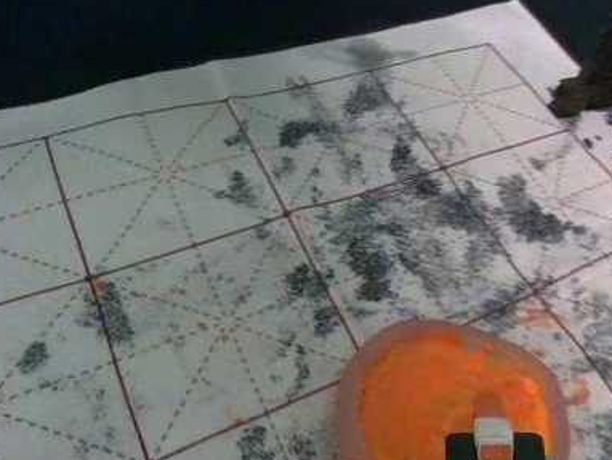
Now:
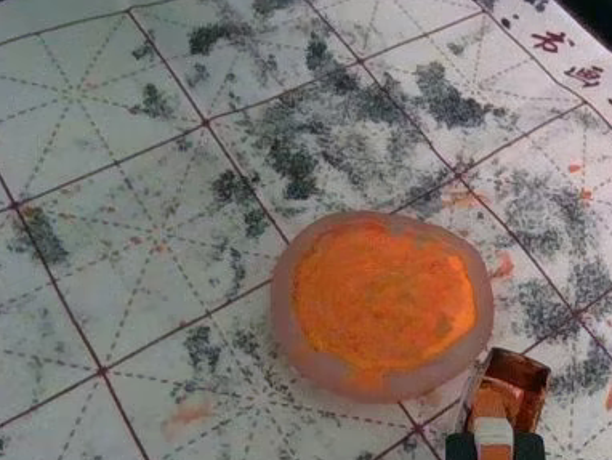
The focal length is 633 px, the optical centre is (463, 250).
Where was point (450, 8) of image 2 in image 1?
[534, 125]
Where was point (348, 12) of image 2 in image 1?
[434, 119]
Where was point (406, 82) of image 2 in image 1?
[487, 192]
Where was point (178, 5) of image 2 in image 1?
[273, 99]
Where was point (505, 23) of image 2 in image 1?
[587, 143]
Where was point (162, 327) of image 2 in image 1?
[217, 423]
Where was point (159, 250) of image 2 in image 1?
[224, 339]
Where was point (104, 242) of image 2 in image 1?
[171, 325]
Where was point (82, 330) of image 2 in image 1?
[135, 417]
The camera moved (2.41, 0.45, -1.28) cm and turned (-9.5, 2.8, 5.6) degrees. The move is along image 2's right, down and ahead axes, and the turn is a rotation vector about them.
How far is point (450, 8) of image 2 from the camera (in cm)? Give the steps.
Same point in image 1: (534, 125)
Lens distortion: small
Corrected for the turn = (534, 125) rotated by (9.5, -2.8, -5.6) degrees = (487, 7)
Shift in x = 487 − 450 = 37 px
Pixels from centre = 487 − 463 = 24 px
Depth = (focal length × move right − pixels from centre × move ahead) / shift = (633 × 2.41 − 24 × (-1.28)) / 37 = (1525.53 − (-30.72)) / 37 = 1556.25 / 37 = 42.1 cm
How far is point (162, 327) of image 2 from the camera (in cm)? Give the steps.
Same point in image 1: (217, 423)
Lens distortion: small
Corrected for the turn = (217, 423) rotated by (9.5, -2.8, -5.6) degrees = (203, 341)
Shift in x = 203 − 162 = 41 px
Pixels from centre = 203 − 463 = -260 px
Depth = (focal length × move right − pixels from centre × move ahead) / shift = (633 × 2.41 − (-260) × (-1.28)) / 41 = (1525.53 − 332.8) / 41 = 1192.73 / 41 = 29.1 cm
